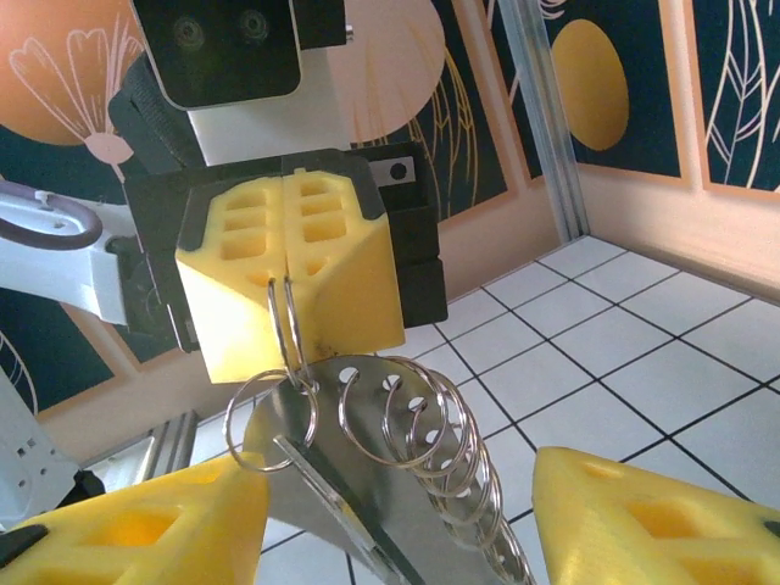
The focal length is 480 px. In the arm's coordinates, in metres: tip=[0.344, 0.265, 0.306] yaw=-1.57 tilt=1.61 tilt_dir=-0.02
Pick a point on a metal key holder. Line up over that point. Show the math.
Metal key holder: at (354, 421)
Spot straight below the gripper: (400, 475)
Error right in the image ~ -0.005 m
Error up in the image ~ 0.005 m
Image right, in the arm's axes = (cos(yaw), sin(yaw)) = (cos(-1.57), sin(-1.57)) = (0.001, -1.000)
Image up, in the arm's axes = (-sin(yaw), cos(yaw)) = (1.000, 0.001)
Move = error right * image right + error up * image up = -0.005 * (0.001, -1.000) + 0.005 * (1.000, 0.001) = (0.005, 0.005) m
New position = tip + move = (0.344, 0.265) + (0.005, 0.005) = (0.349, 0.270) m
Length of the move = sqrt(0.005**2 + 0.005**2) = 0.007 m
Lined up before moving (within 0.02 m)? 0.007 < 0.02, so yes
